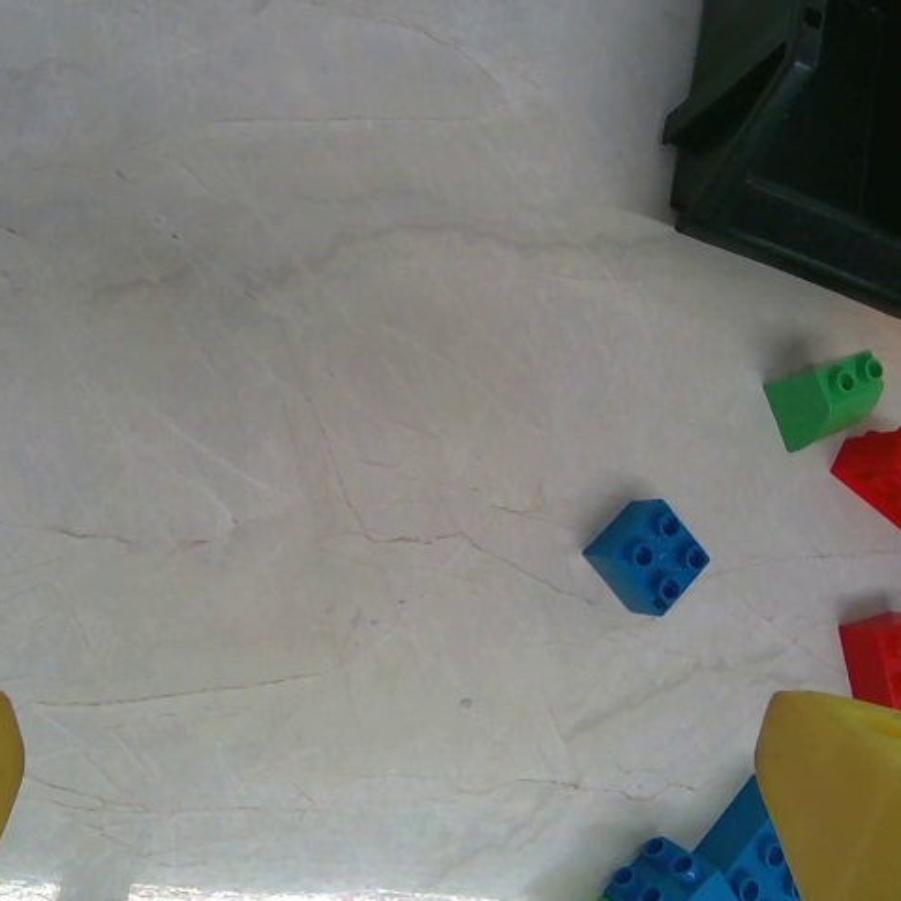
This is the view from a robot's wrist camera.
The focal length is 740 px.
With y measured upward from the image's bottom edge, which of the blue lego @ (646, 554) or the green lego @ (817, 402) comes first when sorting by y descending?
A) the blue lego
B) the green lego
B

Which side edge of the image, right or left, would the blue lego @ (646, 554) reach first if pushed sideways along the shortest route out?
A) right
B) left
A

With a horizontal ruler's zero at the left edge of the photo, which has the larger reading, the green lego @ (817, 402) or the blue lego @ (646, 554)?
A) the green lego
B) the blue lego
A

Moving the green lego @ (817, 402) which way, right or left, would make it more off-centre in the picture?
A) right
B) left
A

